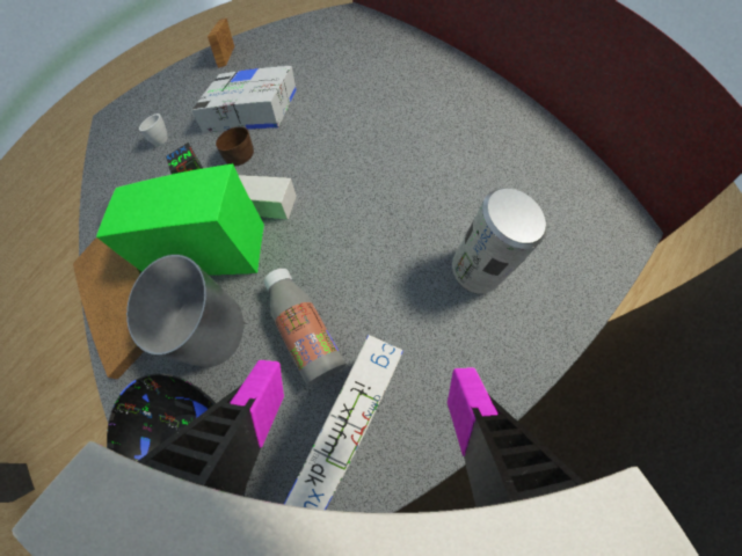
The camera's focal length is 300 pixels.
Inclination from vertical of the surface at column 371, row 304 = 90°
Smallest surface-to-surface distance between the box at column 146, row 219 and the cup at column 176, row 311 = 2.0 cm
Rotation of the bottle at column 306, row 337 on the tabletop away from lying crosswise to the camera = 59°
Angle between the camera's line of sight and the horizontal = 67°
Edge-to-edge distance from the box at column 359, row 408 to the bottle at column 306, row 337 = 1.5 cm
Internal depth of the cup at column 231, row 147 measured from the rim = 3.7 cm
